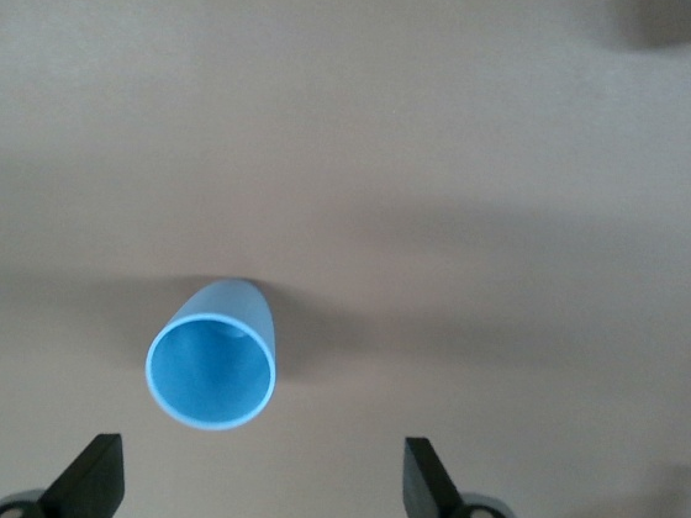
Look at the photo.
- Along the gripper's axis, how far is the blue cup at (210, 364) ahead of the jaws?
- Looks like 7.5in.
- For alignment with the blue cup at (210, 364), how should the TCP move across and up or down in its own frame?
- Move the gripper 2.1in to the left and 1.2in down.
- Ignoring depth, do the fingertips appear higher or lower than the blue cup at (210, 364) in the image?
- In the image, the fingertips appear lower than the blue cup at (210, 364).
